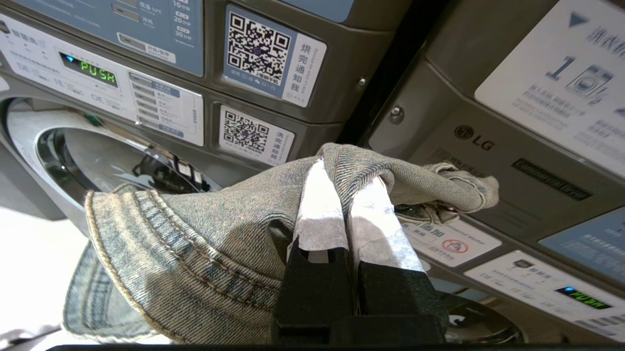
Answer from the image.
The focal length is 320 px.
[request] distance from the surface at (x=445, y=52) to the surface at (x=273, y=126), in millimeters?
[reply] 221 mm
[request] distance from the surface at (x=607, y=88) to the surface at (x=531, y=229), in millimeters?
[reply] 191 mm
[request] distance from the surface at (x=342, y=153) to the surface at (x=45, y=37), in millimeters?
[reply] 454 mm
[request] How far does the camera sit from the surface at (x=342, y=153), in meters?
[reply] 0.112 m
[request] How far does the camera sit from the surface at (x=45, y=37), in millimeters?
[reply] 377 mm
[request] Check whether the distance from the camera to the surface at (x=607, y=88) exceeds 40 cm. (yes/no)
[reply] no
